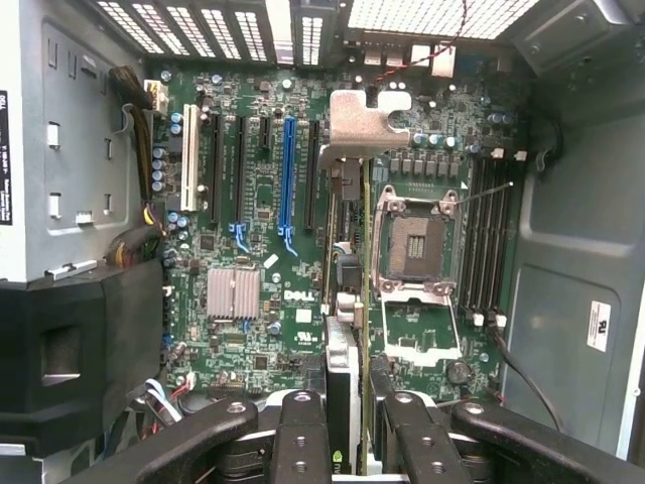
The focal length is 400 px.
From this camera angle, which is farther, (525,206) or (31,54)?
(525,206)

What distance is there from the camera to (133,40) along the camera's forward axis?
0.941 feet

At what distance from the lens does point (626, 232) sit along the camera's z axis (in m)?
0.238

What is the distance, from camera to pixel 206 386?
1.174 ft

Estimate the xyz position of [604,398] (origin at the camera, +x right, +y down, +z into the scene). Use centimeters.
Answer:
(17.6, 9.5, 24.5)

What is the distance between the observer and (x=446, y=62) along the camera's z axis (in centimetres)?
30.6

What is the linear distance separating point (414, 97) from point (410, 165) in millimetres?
58

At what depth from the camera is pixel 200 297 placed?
0.348m

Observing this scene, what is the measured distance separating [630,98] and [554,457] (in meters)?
0.252

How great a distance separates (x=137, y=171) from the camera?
324mm

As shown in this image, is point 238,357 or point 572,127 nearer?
point 572,127

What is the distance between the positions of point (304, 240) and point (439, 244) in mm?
119

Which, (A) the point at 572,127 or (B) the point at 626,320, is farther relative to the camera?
(A) the point at 572,127

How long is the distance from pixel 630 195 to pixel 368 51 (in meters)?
0.209

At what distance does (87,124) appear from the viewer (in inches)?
9.77

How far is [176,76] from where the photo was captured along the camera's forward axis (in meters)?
0.327

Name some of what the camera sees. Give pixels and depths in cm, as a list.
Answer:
- black drive cage (71, 344): 22.0 cm
- CPU socket (413, 247): 34.9 cm
- gpu (342, 387): 12.9 cm

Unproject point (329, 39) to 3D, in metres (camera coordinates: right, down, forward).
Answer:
(0.005, -0.142, 0.271)
